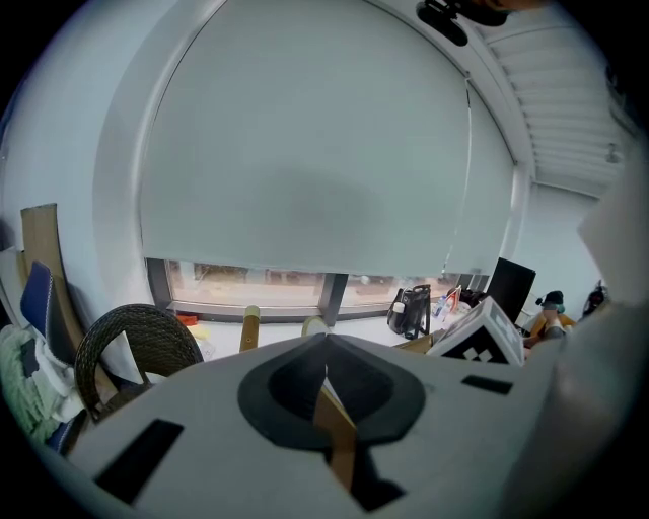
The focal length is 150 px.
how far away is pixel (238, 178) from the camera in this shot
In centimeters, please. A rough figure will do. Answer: I'd say 45 centimeters.
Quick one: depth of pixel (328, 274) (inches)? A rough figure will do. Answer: Its depth is about 32 inches.
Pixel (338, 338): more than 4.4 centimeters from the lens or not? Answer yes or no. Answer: Yes.
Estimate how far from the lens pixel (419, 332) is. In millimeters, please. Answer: About 894 millimeters.
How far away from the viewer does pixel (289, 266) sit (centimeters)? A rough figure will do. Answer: Approximately 61 centimeters.
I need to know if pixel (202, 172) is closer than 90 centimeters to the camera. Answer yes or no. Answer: Yes.
